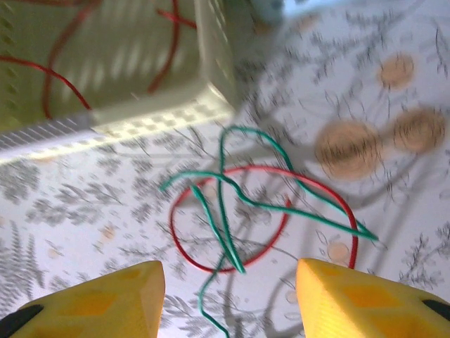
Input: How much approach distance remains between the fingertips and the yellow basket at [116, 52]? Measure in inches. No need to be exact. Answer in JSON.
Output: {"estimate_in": 7}
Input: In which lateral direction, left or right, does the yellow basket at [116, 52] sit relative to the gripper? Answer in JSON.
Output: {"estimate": "left"}
